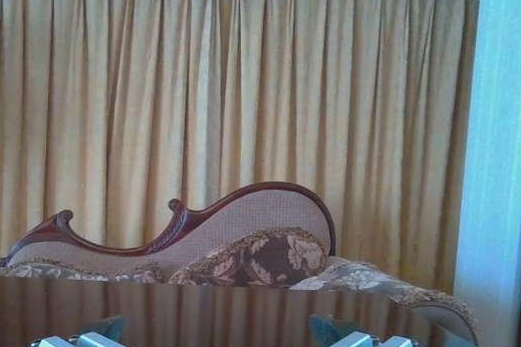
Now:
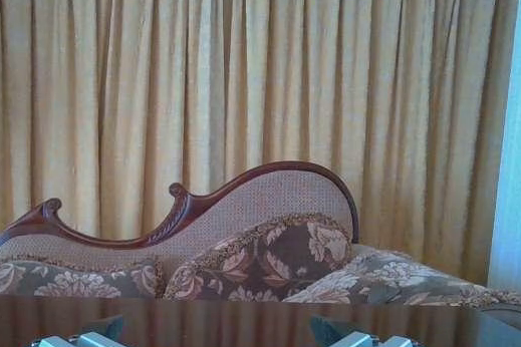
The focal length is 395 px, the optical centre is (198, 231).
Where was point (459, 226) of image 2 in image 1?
[432, 243]
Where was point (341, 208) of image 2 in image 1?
[320, 223]
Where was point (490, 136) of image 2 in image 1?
[459, 163]
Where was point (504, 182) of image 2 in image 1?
[465, 203]
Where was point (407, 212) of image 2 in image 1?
[384, 229]
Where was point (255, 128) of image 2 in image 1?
[247, 151]
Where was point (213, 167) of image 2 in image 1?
[208, 185]
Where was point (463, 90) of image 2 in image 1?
[434, 121]
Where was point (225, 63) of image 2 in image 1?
[221, 93]
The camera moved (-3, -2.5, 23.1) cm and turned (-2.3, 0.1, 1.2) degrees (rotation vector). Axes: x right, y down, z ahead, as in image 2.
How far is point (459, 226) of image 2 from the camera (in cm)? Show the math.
In image 1: (432, 243)
Lens distortion: small
Without the rotation = (432, 243) rotated by (2.3, -0.1, -1.2) degrees = (431, 222)
Disparity in x = 431 - 459 = -28 px
Pixels from centre = 431 - 198 = 233 px
Depth = (focal length * move right - pixels from centre * move ahead) / disparity = (395 * (-3) - 233 * 23.1) / (-28) = (-1185 - 5382.3) / (-28) = -6567.3 / (-28) = 234.5 cm
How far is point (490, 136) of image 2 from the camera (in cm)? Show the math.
In image 1: (459, 163)
Lens distortion: small
Without the rotation = (459, 163) rotated by (2.3, -0.1, -1.2) degrees = (458, 141)
Disparity in x = 458 - 490 = -32 px
Pixels from centre = 458 - 198 = 260 px
Depth = (focal length * move right - pixels from centre * move ahead) / disparity = (395 * (-3) - 260 * 23.1) / (-32) = (-1185 - 6006) / (-32) = -7191 / (-32) = 224.7 cm
